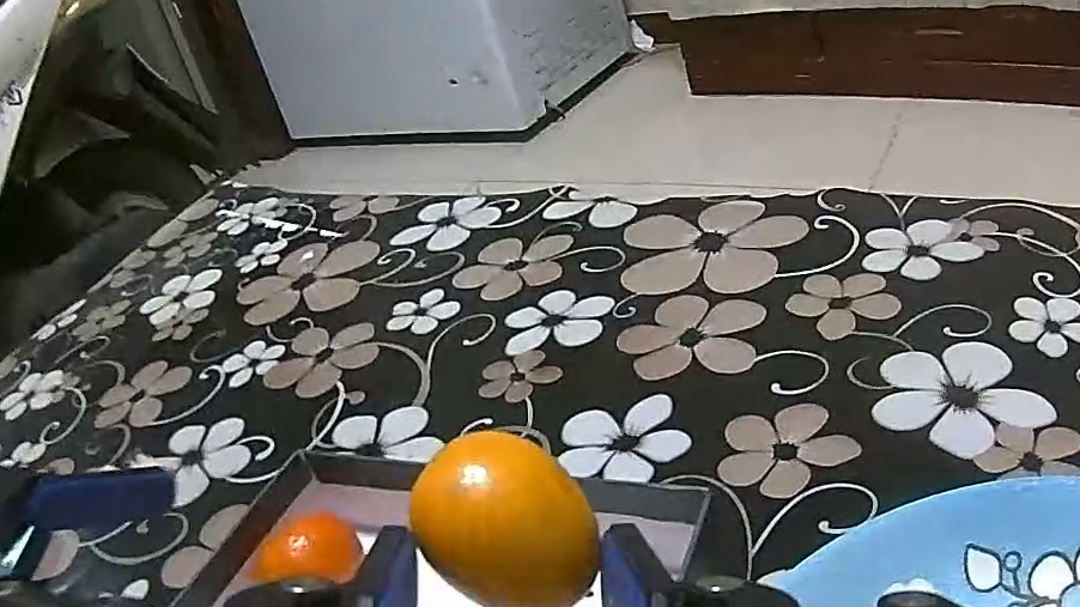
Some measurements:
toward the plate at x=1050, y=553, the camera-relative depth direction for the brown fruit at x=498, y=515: farther
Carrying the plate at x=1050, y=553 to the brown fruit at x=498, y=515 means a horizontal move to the left in the frame.
